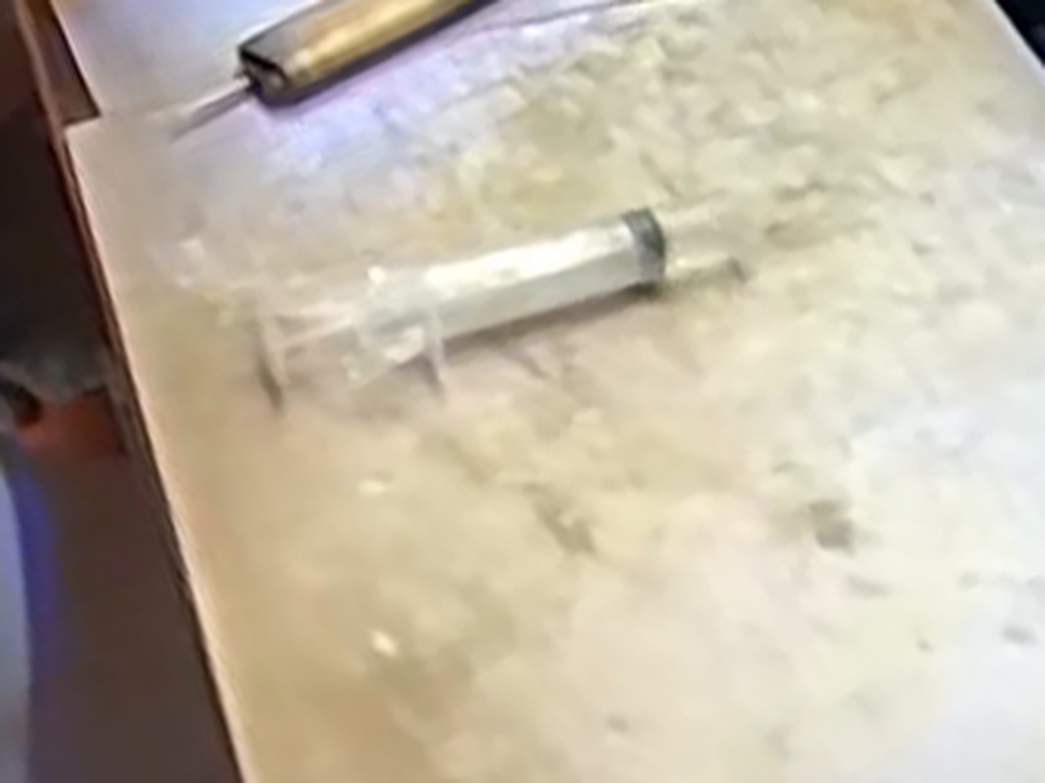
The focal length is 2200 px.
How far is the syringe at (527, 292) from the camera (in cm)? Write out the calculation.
Endpoints: (259, 359), (727, 244)
Physical span ≈ 13.1 cm
Apparent span = √((727 - 259)² + (359 - 244)²) = 482 px
Distance from the camera = focal length · physical span / apparent span = 2200 · 13.1 / 482 = 59.8 cm
